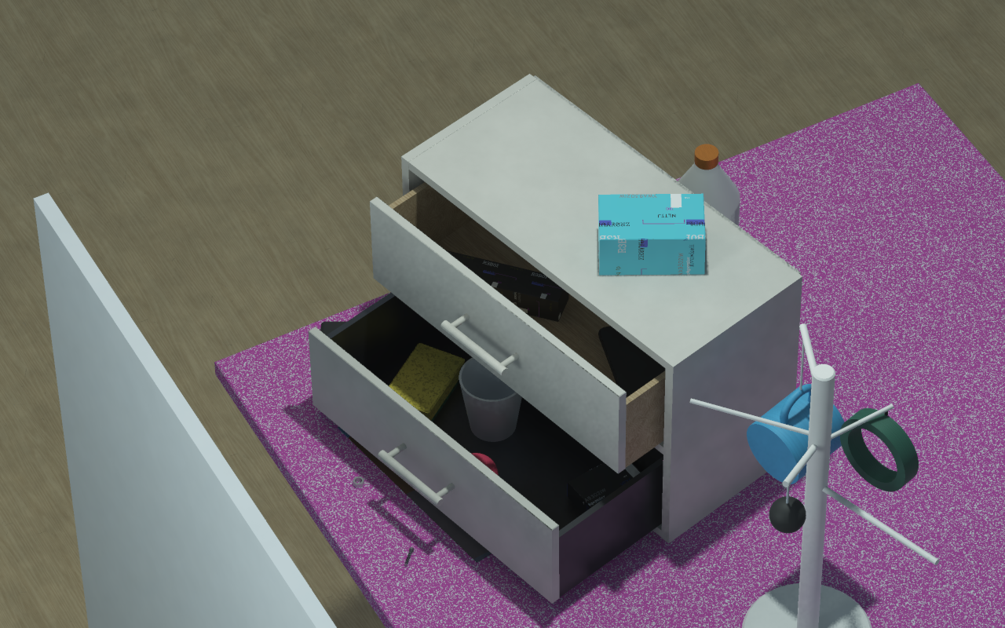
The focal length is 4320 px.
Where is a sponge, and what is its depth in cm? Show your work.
Pixel: (428, 379)
Edge pixels: (406, 361), (451, 392)
Size in the image = √((451 - 406)² + (392 - 361)²) = 55 px
Actual size ≈ 7.4 cm
Depth = focal length · actual size / size in the image = 4320 · 7.4 / 55 = 581.2 cm
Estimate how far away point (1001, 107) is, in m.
7.195
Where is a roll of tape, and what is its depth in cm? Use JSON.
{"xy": [892, 440], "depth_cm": 500.0}
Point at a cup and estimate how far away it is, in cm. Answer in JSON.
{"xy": [488, 403], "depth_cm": 539.2}
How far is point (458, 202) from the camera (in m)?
5.324
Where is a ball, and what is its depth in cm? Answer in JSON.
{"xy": [787, 515], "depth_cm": 495.2}
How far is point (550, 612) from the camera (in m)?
5.292
